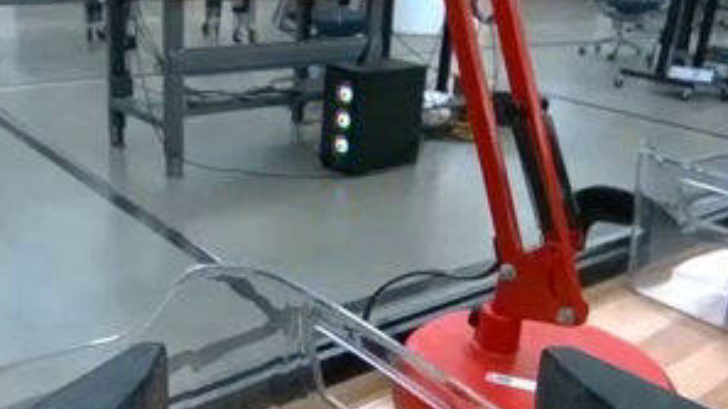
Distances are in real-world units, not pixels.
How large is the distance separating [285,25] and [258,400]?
3477 mm

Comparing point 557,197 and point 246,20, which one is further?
point 246,20

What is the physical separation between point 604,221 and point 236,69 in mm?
2802

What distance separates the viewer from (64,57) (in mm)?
4836

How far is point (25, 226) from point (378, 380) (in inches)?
108.16

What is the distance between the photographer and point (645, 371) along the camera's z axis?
433 mm

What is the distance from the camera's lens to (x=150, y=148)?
381.1cm

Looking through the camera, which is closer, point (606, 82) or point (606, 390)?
point (606, 390)

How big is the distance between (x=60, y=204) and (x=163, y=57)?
72.9 cm

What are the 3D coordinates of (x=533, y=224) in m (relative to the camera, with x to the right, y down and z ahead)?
(0.097, 0.012, 0.475)

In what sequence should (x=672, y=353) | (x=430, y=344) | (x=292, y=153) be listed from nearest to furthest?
(x=430, y=344) < (x=672, y=353) < (x=292, y=153)

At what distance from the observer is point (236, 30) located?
12.000 ft

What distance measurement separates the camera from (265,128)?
13.782 feet

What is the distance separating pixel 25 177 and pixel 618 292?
125.94 inches

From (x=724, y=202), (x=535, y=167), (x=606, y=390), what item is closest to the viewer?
(x=606, y=390)

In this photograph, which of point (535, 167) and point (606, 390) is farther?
point (535, 167)

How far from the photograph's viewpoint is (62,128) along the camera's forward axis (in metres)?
3.951

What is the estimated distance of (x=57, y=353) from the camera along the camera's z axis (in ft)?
6.692

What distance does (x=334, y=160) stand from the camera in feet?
12.151

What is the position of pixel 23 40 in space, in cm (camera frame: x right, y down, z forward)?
(-207.2, -99.8, 471.6)

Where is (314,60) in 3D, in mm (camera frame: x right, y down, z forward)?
(-223, -627, 3515)

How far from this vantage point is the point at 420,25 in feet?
15.923

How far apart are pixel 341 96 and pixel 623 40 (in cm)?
222.6
